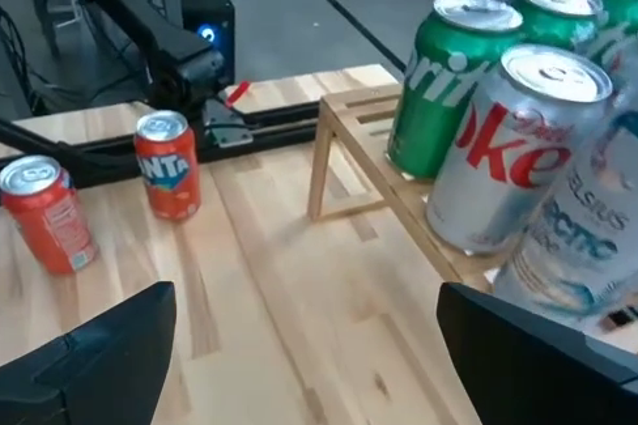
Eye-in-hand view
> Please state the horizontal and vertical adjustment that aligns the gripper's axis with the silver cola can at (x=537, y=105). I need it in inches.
4.7 inches right, 1.6 inches up.
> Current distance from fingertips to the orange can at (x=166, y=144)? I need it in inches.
14.6 inches.
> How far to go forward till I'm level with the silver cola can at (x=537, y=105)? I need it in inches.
4.9 inches.
